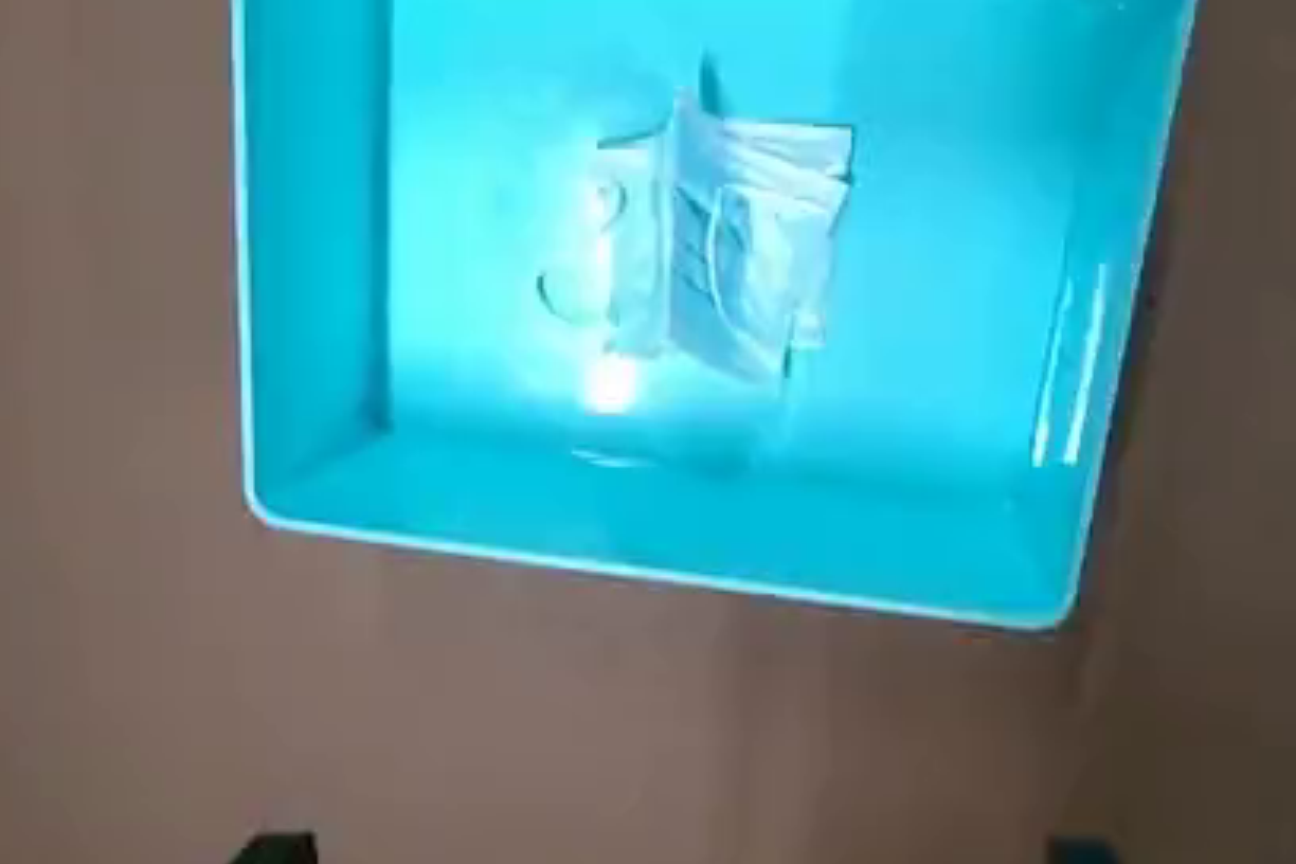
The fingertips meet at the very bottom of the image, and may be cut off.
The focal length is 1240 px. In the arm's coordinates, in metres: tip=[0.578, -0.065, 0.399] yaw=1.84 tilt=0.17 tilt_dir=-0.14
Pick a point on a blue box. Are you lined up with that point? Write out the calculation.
Blue box: pixel (449, 36)
Where the gripper would land: (813, 321)
Error right in the picture ≈ -0.150 m
Error up in the picture ≈ 0.118 m
Picture right, in the arm's axes = (cos(yaw), sin(yaw)) = (cos(1.84), sin(1.84)) = (-0.266, 0.964)
Picture up, in the arm's axes = (-sin(yaw), cos(yaw)) = (-0.964, -0.266)
Move = error right × picture right + error up × picture up = -0.150 × (-0.266, 0.964) + 0.118 × (-0.964, -0.266) = (-0.074, -0.176) m
Target = tip + move = (0.578, -0.065) + (-0.074, -0.176) = (0.504, -0.241) m
Length of the move = √((-0.074)² + (-0.176)²) = 0.191 m
Lined up (within 0.02 m)? 0.191 ≥ 0.02, so no
